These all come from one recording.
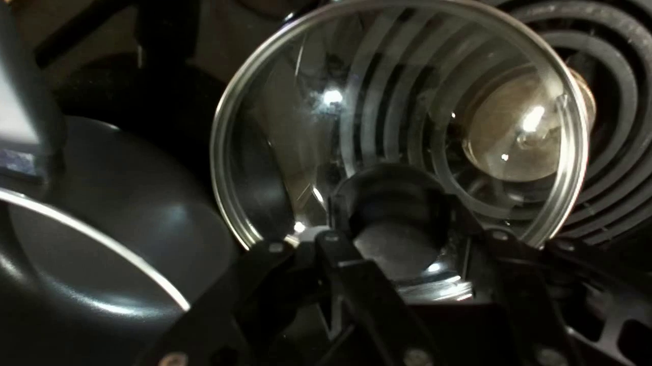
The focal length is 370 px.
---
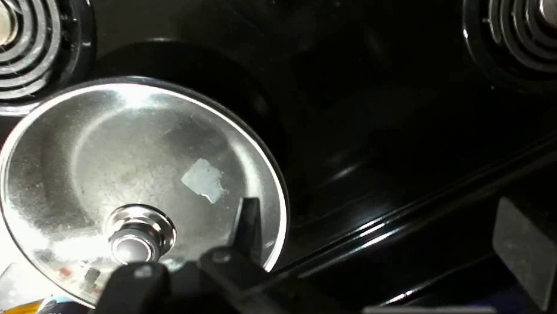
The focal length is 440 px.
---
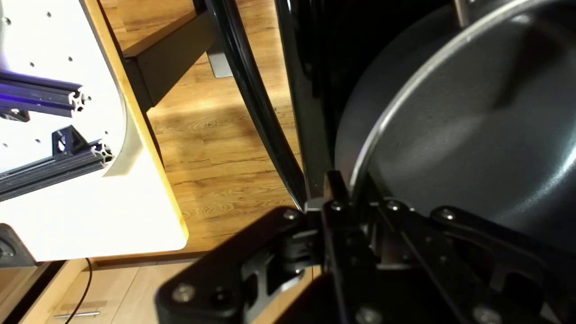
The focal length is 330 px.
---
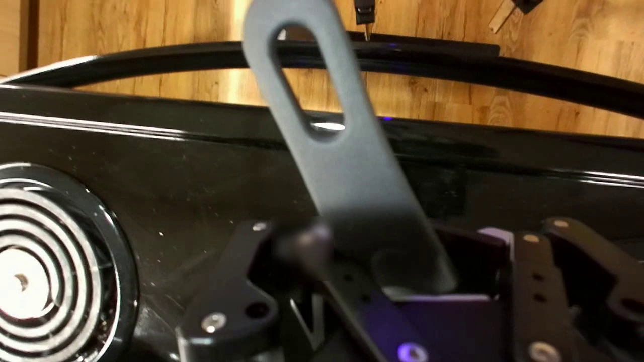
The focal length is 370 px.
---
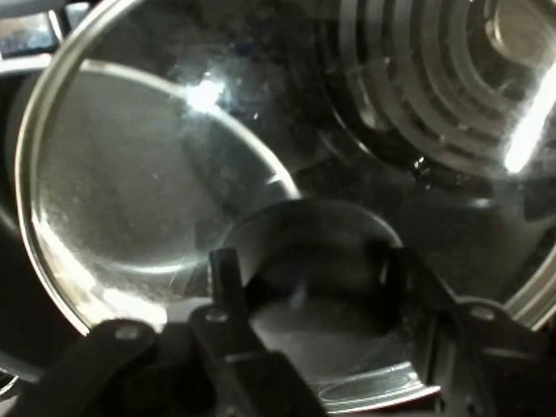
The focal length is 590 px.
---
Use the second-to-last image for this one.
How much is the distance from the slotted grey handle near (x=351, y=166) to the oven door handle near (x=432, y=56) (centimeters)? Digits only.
21.7
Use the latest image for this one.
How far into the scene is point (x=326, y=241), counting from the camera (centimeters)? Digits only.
16.0
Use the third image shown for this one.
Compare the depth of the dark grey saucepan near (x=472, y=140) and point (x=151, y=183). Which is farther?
point (x=151, y=183)
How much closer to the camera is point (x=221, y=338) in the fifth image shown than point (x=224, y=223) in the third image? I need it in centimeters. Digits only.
142.0
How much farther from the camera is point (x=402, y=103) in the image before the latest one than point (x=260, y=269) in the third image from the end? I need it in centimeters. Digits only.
100.3
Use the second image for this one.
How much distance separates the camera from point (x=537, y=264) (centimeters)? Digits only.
12.9
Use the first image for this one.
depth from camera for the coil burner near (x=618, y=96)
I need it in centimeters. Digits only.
17.6
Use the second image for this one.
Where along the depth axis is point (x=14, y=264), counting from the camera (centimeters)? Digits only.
45.3
